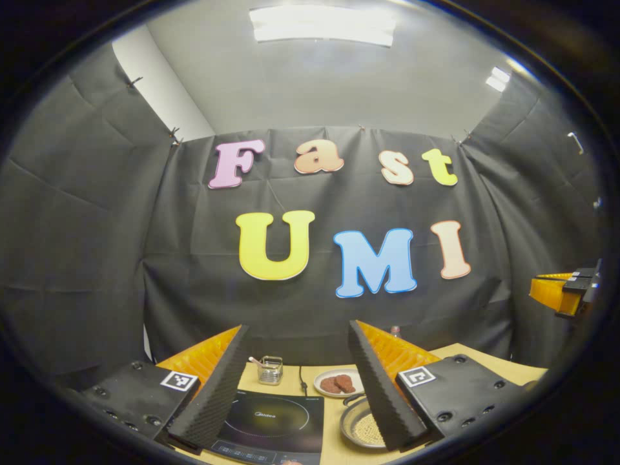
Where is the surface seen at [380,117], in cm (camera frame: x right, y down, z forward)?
(93.4, -165.3, 214.9)

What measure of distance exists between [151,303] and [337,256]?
0.918 meters

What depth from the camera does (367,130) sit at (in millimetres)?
1138

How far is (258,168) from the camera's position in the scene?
1009 millimetres

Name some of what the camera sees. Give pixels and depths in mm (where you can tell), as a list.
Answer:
- small white plate (337, 382): 516 mm
- shallow round metal pot (361, 427)
- flat black induction cooktop (274, 420)

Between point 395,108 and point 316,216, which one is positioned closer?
point 316,216

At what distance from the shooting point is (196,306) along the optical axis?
75.5 cm

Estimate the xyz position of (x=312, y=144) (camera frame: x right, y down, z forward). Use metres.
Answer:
(0.024, -0.566, 1.072)

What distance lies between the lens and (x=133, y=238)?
71.2 cm

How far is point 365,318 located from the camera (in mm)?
758

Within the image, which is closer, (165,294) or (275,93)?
(165,294)

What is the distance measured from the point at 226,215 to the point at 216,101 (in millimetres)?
2144

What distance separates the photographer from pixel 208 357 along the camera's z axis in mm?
89

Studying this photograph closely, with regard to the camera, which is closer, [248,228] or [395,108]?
[248,228]

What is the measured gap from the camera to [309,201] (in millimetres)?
938

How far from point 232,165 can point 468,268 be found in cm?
138.8

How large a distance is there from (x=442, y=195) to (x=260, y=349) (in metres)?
1.244

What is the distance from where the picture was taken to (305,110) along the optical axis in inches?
84.54
